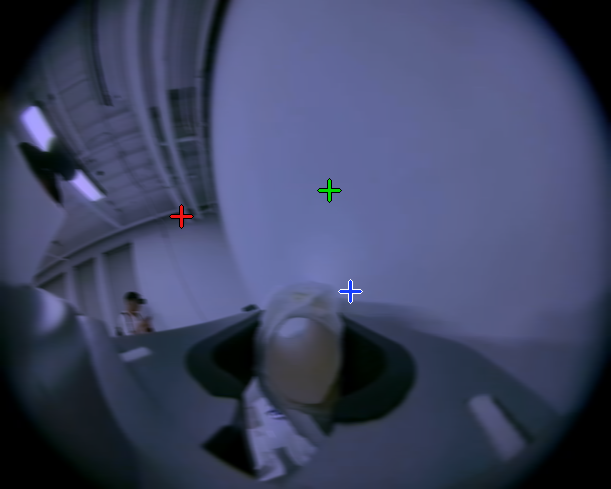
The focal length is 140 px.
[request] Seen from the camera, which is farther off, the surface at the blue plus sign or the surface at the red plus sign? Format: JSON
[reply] {"estimate": "surface at the red plus sign"}
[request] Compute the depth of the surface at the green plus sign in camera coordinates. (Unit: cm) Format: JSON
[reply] {"estimate_cm": 10.7}
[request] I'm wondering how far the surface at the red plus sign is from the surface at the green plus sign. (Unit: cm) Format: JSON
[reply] {"estimate_cm": 276.4}
